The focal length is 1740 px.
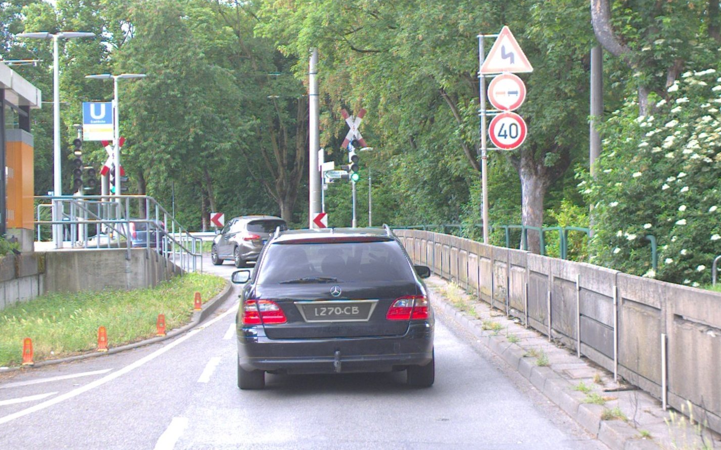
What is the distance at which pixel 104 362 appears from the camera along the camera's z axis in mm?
19338

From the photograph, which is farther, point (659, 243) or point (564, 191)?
point (564, 191)

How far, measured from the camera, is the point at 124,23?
7317 cm

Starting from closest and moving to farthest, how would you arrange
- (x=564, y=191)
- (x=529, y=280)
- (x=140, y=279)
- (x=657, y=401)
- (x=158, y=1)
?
1. (x=657, y=401)
2. (x=529, y=280)
3. (x=140, y=279)
4. (x=564, y=191)
5. (x=158, y=1)

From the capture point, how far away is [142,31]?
73.6 metres

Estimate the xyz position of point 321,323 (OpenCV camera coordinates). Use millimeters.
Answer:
(-318, 794, 14063)

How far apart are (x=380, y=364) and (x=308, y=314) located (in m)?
0.74

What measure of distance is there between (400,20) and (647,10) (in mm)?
21302

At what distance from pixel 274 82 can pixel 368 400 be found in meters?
63.7

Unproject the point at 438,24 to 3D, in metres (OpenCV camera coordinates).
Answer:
(1.81, -4.63, 40.31)

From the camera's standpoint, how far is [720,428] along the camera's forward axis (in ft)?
35.3

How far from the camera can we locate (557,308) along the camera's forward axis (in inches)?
765

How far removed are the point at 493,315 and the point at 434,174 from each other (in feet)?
110

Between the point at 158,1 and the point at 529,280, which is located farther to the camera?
the point at 158,1

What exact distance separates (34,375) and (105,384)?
1.45 m

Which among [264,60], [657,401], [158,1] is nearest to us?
[657,401]

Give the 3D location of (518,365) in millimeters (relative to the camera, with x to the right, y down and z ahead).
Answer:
(1634, 1450, 18020)

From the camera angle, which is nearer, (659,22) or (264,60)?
(659,22)

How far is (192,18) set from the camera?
67.7m

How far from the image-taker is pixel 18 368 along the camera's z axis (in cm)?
1811

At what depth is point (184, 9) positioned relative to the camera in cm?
6767

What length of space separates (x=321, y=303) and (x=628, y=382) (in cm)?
268

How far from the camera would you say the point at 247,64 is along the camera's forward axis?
3063 inches
